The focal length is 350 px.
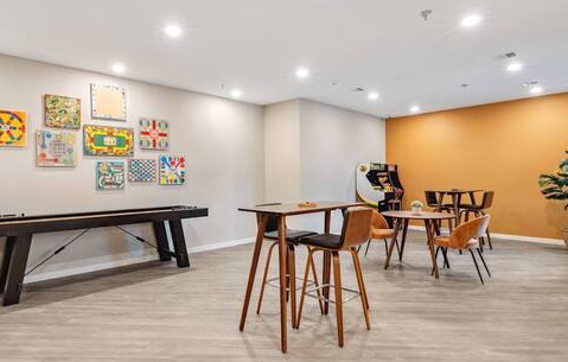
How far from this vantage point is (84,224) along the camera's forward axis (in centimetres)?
366

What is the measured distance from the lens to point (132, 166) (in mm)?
4985

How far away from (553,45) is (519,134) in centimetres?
317

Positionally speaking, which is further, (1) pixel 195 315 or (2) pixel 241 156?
(2) pixel 241 156

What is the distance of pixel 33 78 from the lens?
4068mm

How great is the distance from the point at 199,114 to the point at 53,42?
259cm

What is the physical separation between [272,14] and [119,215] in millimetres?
2861

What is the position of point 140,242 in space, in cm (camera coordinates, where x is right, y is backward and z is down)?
(-219, -506, 93)

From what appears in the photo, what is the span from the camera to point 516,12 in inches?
137

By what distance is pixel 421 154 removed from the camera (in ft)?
27.7

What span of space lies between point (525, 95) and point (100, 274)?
25.9 ft

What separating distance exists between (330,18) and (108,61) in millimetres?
2824

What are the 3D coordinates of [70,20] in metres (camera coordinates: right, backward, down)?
(-2.07, -3.14, -1.55)

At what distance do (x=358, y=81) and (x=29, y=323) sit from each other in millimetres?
5239

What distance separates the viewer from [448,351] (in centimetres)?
254

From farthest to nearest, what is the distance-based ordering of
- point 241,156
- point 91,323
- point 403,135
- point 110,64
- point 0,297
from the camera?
point 403,135 → point 241,156 → point 110,64 → point 0,297 → point 91,323

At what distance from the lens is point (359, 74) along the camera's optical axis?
527cm

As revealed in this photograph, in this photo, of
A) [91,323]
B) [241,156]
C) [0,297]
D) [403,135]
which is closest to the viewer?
[91,323]

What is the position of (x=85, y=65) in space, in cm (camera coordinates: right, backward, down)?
(-265, -436, -154)

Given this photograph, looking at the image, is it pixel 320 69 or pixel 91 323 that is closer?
pixel 91 323

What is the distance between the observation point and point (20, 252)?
10.8 ft

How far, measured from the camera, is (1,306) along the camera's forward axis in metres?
3.17

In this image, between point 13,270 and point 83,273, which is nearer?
point 13,270
